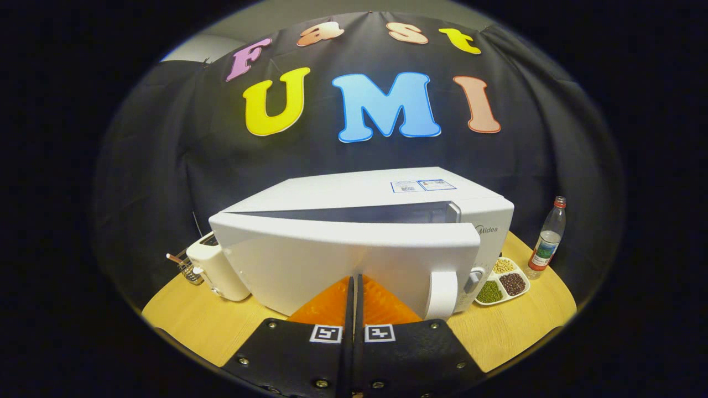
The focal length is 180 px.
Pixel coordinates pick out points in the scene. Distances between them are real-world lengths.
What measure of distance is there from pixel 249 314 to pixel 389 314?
1.196ft

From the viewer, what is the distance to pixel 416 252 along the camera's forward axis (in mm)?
117

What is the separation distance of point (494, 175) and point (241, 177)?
99.9cm

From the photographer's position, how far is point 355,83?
494 mm

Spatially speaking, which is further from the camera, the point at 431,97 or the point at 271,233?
the point at 431,97

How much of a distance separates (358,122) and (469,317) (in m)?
0.669

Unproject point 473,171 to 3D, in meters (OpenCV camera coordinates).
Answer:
(0.406, -0.145, 0.547)

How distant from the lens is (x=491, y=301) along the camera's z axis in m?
0.219

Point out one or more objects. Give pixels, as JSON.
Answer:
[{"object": "midea-branded microwave", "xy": [387, 190]}]

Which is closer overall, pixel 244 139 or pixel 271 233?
pixel 271 233

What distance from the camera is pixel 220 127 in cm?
55.2

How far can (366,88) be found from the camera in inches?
19.65

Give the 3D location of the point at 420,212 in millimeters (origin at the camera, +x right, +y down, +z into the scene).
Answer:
(59, 7, 169)

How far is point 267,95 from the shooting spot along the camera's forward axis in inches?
20.45

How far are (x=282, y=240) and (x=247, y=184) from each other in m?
0.649

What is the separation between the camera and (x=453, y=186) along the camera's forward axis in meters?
0.211

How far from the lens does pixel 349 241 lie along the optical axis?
0.127m

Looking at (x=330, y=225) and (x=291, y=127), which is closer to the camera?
(x=330, y=225)
